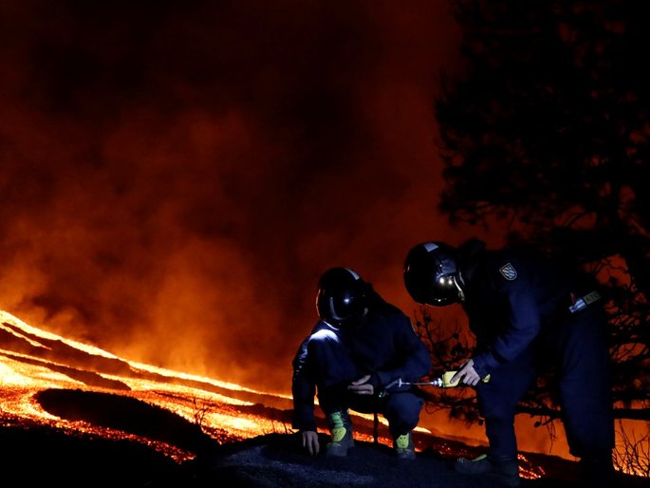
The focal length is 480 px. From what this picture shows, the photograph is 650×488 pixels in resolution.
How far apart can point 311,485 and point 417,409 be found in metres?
1.24

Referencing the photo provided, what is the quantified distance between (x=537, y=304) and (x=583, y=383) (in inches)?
24.2

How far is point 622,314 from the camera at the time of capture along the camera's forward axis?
5.37 metres

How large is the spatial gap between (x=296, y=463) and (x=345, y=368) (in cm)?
97

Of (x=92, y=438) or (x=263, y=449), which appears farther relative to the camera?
(x=92, y=438)

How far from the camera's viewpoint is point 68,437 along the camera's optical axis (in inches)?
192

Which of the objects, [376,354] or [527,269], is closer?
[527,269]

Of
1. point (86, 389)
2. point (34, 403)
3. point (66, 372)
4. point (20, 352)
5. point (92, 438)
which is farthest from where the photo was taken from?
point (20, 352)

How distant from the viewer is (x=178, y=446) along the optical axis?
5820 millimetres

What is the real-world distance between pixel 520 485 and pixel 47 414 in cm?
517

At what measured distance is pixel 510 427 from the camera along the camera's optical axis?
12.3 ft

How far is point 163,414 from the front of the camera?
691 centimetres

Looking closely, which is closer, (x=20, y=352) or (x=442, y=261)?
(x=442, y=261)

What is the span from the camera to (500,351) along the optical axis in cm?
326

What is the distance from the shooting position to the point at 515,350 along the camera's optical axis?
3254 mm

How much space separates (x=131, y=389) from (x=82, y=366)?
416 cm

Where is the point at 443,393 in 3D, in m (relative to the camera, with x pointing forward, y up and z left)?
(6.31, -2.00, -1.60)

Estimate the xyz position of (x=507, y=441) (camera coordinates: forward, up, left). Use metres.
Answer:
(3.74, -1.59, -1.47)

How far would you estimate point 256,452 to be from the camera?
3.74 metres

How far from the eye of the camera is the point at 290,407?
12952mm

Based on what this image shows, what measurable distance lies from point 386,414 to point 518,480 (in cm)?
117

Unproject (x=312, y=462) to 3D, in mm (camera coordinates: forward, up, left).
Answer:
(3607, -1630, 80)

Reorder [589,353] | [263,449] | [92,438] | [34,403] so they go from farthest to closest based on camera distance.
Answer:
[34,403], [92,438], [263,449], [589,353]
